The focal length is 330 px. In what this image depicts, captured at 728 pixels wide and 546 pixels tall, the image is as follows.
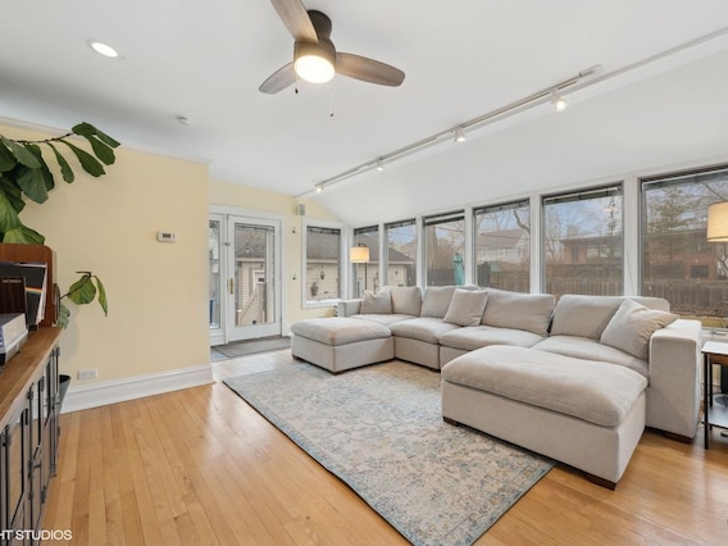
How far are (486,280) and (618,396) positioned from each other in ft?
10.0

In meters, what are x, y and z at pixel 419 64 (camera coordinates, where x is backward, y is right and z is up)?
(-2.29, 0.40, 1.45)

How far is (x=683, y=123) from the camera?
265 centimetres

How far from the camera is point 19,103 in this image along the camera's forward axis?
9.49 ft

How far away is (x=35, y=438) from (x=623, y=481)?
9.15ft

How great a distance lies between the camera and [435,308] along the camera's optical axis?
4513 millimetres

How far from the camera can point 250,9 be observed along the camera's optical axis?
1.85m

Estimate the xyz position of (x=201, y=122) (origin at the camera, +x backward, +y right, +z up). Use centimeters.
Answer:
(-323, -154, 144)

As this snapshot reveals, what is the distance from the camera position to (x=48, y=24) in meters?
2.00

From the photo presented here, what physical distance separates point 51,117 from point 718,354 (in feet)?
18.4

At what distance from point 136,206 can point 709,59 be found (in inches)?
180

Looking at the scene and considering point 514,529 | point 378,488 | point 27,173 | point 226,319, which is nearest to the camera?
point 514,529

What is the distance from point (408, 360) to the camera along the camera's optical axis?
13.1 feet

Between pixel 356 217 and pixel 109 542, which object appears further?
pixel 356 217

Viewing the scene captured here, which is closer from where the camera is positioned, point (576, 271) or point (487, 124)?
point (487, 124)

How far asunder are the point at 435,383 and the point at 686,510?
1.95m

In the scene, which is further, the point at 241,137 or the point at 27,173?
the point at 241,137

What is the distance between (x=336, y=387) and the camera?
10.6 ft

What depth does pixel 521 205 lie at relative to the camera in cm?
433

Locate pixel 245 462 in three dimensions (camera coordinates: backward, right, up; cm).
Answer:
(-207, -72, -117)

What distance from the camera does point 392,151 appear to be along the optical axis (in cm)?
392

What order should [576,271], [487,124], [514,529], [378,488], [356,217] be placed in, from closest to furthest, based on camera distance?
[514,529], [378,488], [487,124], [576,271], [356,217]

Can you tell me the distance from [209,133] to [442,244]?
3.58m
